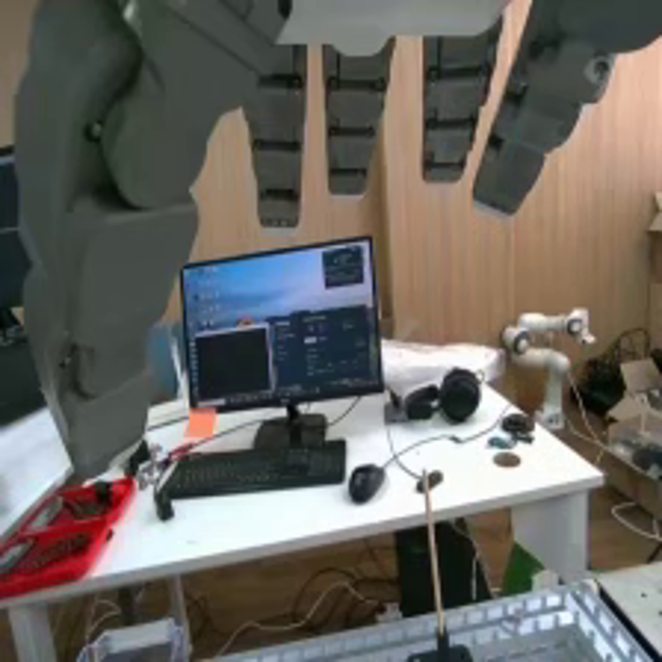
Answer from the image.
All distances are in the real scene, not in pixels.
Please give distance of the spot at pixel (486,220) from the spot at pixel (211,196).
About 1.81 meters.
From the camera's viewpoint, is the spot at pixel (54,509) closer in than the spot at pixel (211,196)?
Yes
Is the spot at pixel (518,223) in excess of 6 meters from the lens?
No
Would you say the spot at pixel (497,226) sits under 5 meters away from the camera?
Yes
